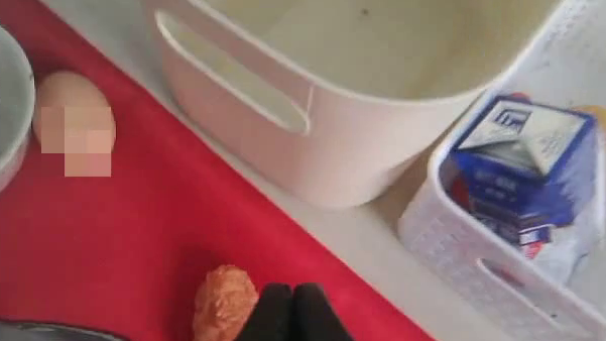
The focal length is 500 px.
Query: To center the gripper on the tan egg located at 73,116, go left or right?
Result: Left
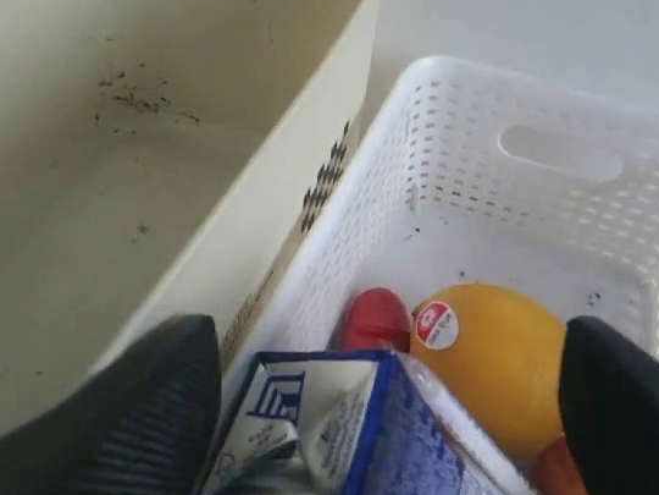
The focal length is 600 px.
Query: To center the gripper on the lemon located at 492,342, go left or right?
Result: Right
